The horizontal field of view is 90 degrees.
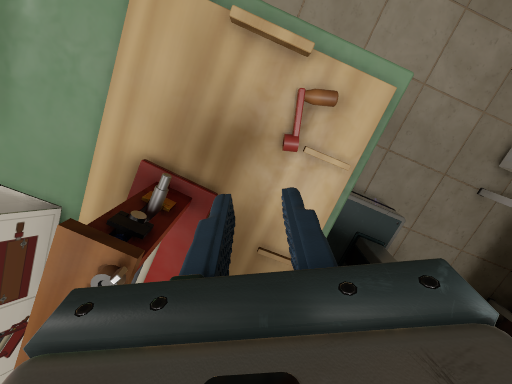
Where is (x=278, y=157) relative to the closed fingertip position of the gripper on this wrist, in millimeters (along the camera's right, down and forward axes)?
(29, -54, 183)

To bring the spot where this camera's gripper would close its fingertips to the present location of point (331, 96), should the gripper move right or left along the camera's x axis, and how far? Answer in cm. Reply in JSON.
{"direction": "right", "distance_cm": 8.9}

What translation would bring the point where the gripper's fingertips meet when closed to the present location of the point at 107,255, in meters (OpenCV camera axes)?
(-0.103, 0.035, 0.012)

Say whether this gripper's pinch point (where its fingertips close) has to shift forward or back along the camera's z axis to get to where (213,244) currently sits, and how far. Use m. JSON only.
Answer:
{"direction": "back", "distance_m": 0.050}

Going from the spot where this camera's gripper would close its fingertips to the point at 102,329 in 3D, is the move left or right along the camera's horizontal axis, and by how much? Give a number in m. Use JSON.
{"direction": "left", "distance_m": 0.039}

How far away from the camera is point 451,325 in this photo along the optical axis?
5.6 centimetres

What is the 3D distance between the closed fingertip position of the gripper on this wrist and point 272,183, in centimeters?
19.5

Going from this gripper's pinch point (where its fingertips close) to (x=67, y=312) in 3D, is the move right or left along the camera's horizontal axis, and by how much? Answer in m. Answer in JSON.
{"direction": "left", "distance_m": 0.052}

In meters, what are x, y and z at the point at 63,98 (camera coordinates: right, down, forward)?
(-0.255, -0.124, 0.341)

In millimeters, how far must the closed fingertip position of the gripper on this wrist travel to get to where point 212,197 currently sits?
195

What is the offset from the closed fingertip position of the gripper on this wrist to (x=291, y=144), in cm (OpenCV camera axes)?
(4.3, -6.7, 15.7)

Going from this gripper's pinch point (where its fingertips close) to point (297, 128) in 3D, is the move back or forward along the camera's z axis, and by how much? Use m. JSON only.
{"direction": "forward", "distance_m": 0.156}

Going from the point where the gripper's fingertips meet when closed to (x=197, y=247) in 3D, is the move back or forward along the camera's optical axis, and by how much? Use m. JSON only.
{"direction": "back", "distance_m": 0.052}

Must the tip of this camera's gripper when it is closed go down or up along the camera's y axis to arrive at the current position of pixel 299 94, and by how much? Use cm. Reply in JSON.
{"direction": "up", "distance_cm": 12.5}

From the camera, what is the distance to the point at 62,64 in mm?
330

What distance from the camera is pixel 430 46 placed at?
1.072 meters

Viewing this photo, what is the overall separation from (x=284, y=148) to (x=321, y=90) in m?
0.081

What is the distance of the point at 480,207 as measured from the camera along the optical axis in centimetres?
126.3
